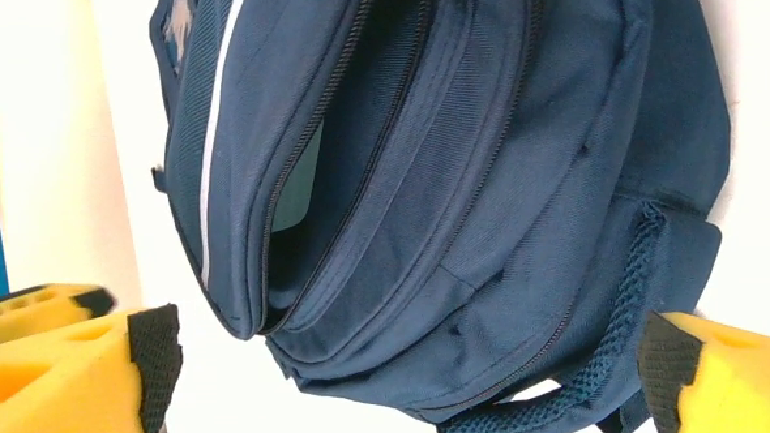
1. In this picture, how far from the camera is the strap seen at 501,427?
a: 2.1 inches
b: 4.3 inches
c: 8.7 inches
c: 8.7 inches
2. The strap seen at 501,427 is to the right of the end effector, true?
a: Yes
b: No
a: Yes
3. Q: fingertip offset to the zipper seen at 423,9 in gripper frame?
a: right 0.2 inches; down 1.6 inches; forward 3.6 inches
b: right 0.2 inches; up 1.6 inches; forward 3.6 inches
b: right 0.2 inches; up 1.6 inches; forward 3.6 inches
4. you need to point at the strap seen at 501,427 - up or down in your camera picture?
a: down
b: up
a: down
